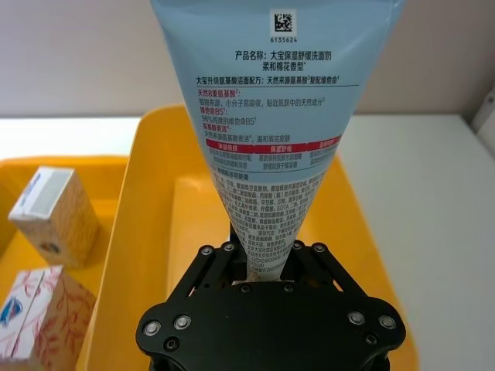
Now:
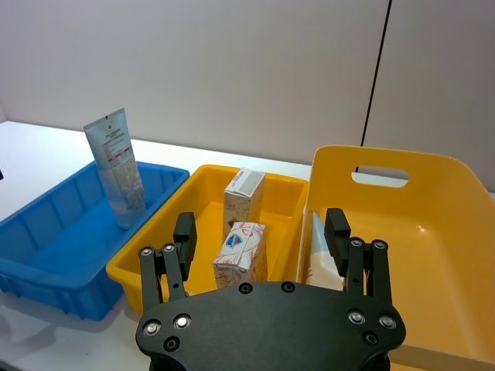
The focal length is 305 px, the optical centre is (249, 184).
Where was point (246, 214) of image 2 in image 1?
[55, 235]
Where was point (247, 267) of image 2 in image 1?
[28, 354]
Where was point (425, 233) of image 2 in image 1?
hidden
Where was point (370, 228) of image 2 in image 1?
hidden
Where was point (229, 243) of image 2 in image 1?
[3, 318]
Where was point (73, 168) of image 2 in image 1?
out of view
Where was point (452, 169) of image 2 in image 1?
hidden
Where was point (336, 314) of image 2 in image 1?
on the gripper
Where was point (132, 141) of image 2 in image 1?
out of view
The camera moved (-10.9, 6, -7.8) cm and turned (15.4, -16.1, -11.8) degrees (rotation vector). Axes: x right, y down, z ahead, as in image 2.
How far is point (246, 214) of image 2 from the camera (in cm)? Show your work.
Same point in image 1: (55, 235)
Lens distortion: small
Corrected for the turn = (55, 235) rotated by (-15.4, 16.1, 11.8) degrees = (138, 281)
Disparity in x = 138 - 246 = -108 px
Pixels from centre = 138 - 249 = -111 px
Depth = (focal length × move right - pixels from centre × move ahead) / disparity = (305 × (-10.9) - (-111) × (-7.8)) / (-108) = (-3324.5 - 865.8) / (-108) = -4190.3 / (-108) = 38.8 cm
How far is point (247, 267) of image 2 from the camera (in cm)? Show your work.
Same point in image 1: (28, 354)
Lens distortion: small
Corrected for the turn = (28, 354) rotated by (-15.4, 16.1, 11.8) degrees = (78, 394)
Disparity in x = 78 - 247 = -169 px
Pixels from centre = 78 - 249 = -171 px
Depth = (focal length × move right - pixels from centre × move ahead) / disparity = (305 × (-10.9) - (-171) × (-7.8)) / (-169) = (-3324.5 - 1333.8) / (-169) = -4658.3 / (-169) = 27.6 cm
